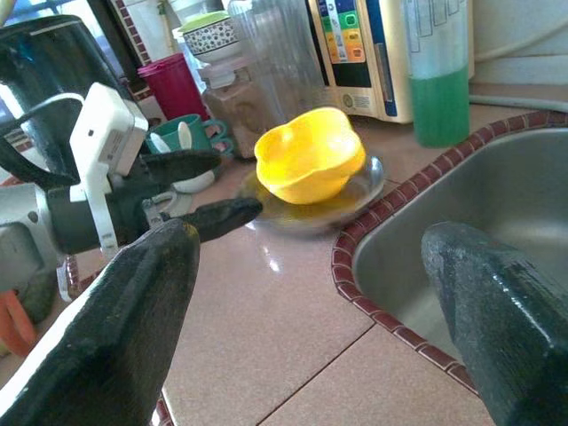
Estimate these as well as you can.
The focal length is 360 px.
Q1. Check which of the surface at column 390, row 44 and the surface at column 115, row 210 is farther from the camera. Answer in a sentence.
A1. When the surface at column 390, row 44 and the surface at column 115, row 210 are compared by camera distance, the farther is the surface at column 390, row 44.

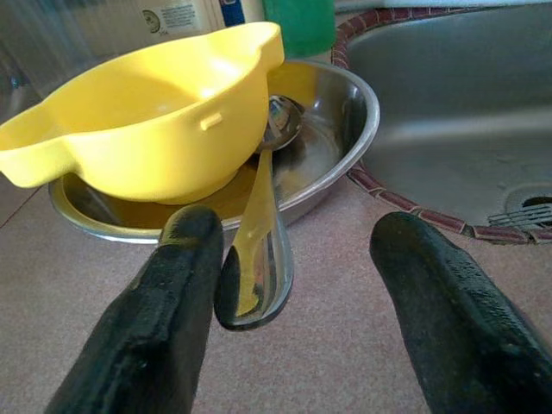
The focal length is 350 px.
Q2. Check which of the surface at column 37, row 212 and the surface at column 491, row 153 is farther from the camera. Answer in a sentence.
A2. When the surface at column 37, row 212 and the surface at column 491, row 153 are compared by camera distance, the farther is the surface at column 491, row 153.

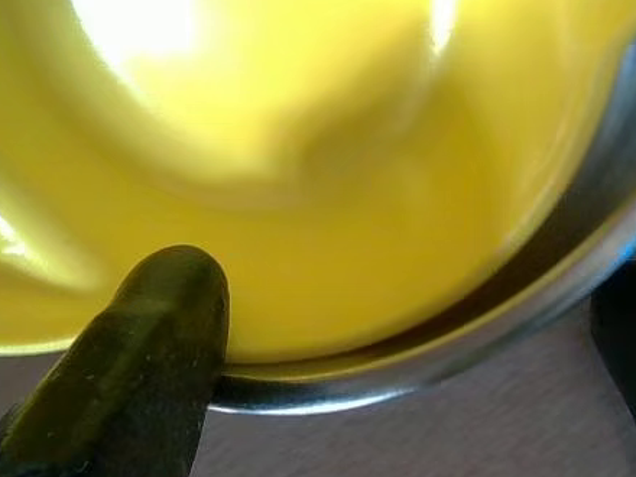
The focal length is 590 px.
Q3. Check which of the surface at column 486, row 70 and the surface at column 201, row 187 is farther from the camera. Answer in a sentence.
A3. When the surface at column 486, row 70 and the surface at column 201, row 187 are compared by camera distance, the farther is the surface at column 201, row 187.

